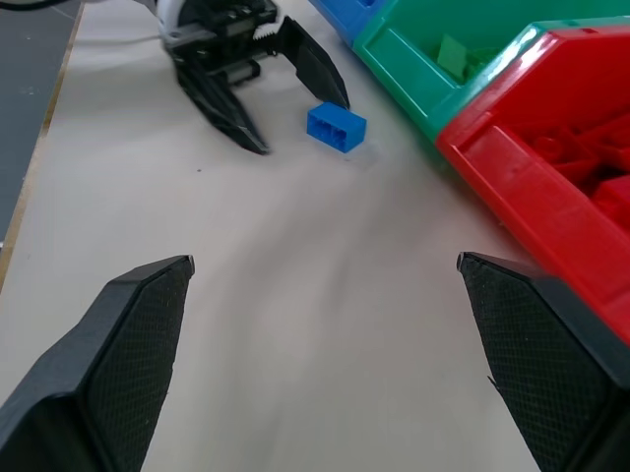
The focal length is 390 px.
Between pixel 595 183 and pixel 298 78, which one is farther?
pixel 298 78

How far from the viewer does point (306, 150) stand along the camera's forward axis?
238 mm

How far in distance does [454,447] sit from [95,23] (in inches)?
16.94

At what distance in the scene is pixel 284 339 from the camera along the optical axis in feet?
0.50

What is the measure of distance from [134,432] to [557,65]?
0.20m

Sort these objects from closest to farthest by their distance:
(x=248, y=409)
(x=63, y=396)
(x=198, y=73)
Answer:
1. (x=63, y=396)
2. (x=248, y=409)
3. (x=198, y=73)

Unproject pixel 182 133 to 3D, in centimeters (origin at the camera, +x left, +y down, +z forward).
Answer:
(8.0, -6.5, 24.6)

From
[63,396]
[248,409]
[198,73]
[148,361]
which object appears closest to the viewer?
[63,396]

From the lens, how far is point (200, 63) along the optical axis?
0.23m

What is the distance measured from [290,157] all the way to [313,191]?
0.03m

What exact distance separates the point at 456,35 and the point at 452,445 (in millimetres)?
266

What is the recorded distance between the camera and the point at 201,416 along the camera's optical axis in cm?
13.0

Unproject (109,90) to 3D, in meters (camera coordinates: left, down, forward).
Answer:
(0.143, -0.103, 0.276)

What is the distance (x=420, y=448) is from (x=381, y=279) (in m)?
0.07

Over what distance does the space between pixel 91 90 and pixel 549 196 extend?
0.29 metres

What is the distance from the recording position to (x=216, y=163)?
227 mm

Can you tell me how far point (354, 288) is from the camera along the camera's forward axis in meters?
0.17

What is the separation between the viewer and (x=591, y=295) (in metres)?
0.14

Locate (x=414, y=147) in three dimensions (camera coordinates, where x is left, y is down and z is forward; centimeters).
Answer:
(-6.6, -5.5, 24.3)

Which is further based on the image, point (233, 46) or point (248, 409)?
point (233, 46)

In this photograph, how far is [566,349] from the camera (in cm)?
6.4

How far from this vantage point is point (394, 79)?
23.5 cm
